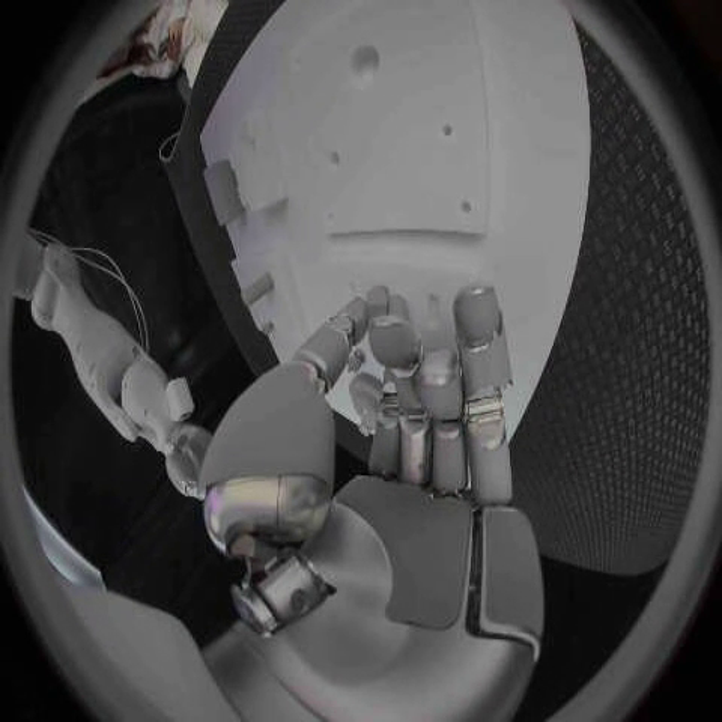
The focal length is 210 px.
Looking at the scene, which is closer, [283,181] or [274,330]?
[283,181]

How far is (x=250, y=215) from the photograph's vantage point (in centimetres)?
19.5

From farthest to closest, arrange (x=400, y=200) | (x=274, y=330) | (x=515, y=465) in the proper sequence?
(x=274, y=330) → (x=515, y=465) → (x=400, y=200)

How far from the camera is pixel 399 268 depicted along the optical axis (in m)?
0.123

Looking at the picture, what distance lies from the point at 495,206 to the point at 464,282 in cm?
3.8

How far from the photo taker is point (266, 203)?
0.141 m

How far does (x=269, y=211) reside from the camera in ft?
0.562

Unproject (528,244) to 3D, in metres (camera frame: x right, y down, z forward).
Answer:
(0.083, -0.047, 0.075)

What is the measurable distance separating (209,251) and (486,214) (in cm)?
51.5

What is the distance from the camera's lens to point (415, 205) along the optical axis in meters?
0.095

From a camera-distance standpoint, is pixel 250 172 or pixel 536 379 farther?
pixel 250 172

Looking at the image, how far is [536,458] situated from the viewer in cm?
13.7

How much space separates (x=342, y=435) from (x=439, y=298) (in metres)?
0.343

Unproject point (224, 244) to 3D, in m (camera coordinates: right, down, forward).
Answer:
(-0.244, -0.165, 0.288)

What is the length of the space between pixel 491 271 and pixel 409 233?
0.167ft

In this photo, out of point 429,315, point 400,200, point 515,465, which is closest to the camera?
point 400,200

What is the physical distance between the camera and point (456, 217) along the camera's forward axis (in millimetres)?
86

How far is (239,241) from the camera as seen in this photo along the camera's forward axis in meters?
0.240

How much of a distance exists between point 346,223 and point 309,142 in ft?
0.184

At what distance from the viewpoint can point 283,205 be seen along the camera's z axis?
0.516 feet

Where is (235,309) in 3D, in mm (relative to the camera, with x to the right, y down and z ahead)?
(-306, -99, 425)

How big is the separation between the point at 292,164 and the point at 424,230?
11.2 centimetres
